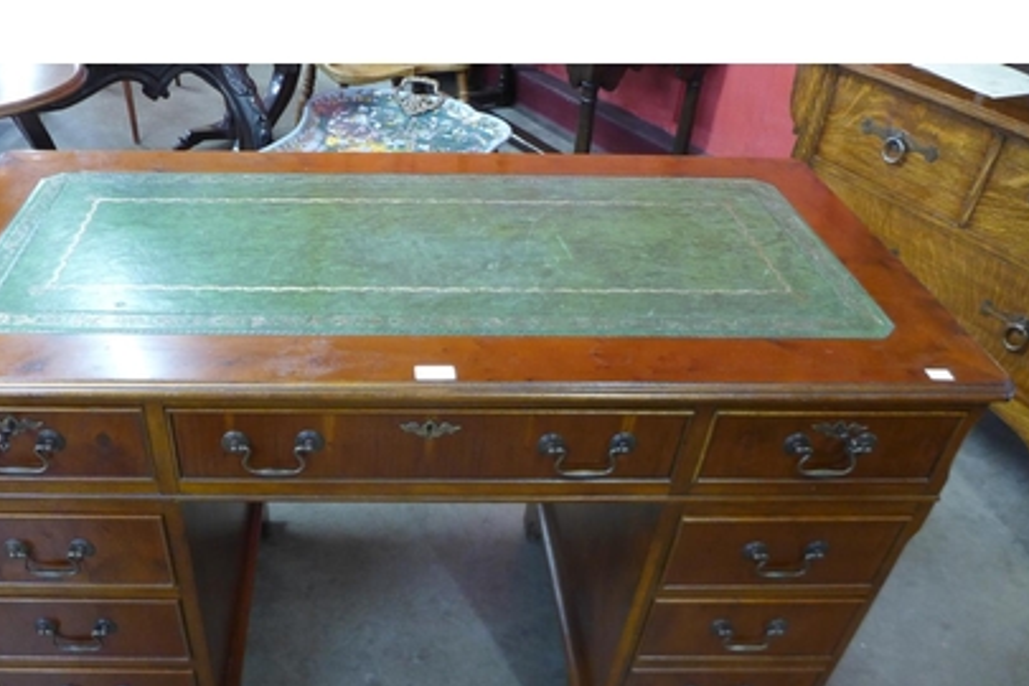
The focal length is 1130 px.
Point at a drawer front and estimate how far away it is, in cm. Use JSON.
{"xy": [425, 445], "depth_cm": 116.9}
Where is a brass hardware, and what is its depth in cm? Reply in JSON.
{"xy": [270, 473], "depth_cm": 118.3}
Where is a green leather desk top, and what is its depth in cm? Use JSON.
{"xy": [410, 257], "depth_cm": 128.9}
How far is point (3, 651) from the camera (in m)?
1.391
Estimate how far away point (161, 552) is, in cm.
127.6
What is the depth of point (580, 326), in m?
1.187
